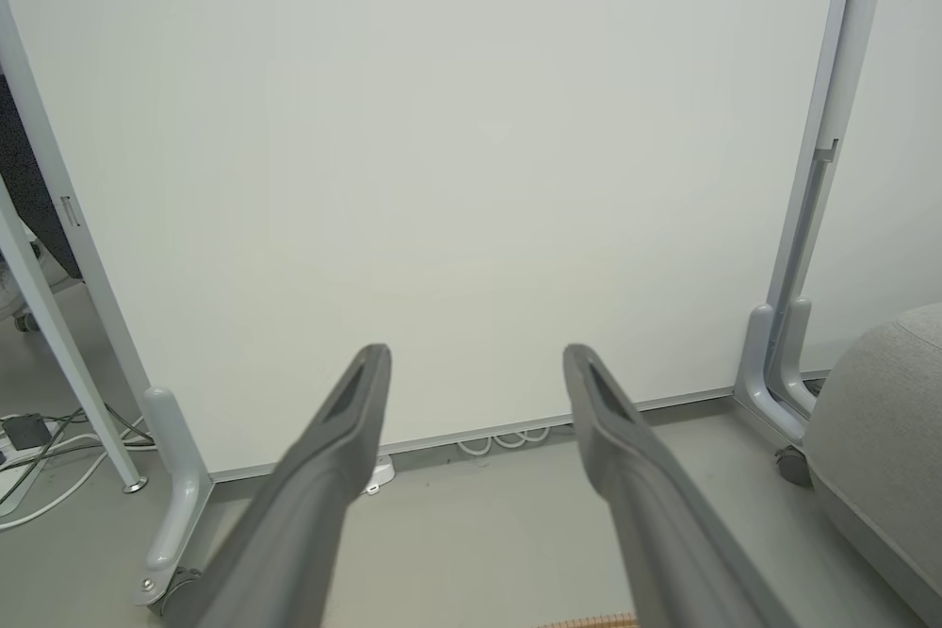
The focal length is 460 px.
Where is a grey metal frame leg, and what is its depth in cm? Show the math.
Pixel: (164, 416)
Edge pixels: (169, 585), (180, 410)
Size in the image = √((180 − 169)² + (585 − 410)²) = 175 px
Real size ≈ 22.8 cm
Depth = focal length × real size ÷ size in the image = 460 × 22.8 ÷ 175 = 59.9 cm
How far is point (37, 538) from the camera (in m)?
0.700
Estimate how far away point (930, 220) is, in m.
0.764
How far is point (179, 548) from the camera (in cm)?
59.9
